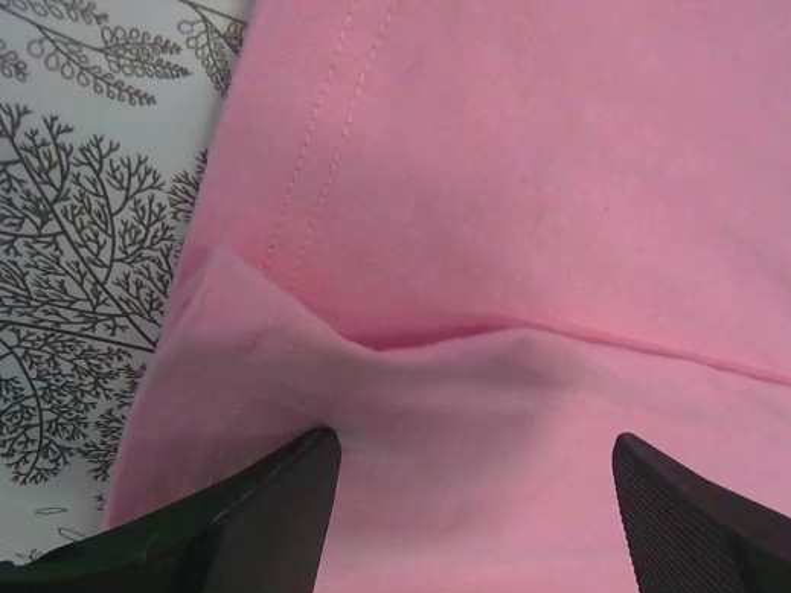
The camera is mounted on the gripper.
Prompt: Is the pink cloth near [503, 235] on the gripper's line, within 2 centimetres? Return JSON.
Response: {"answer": false}

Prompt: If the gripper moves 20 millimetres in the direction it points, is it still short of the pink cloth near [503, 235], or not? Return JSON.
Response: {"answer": true}

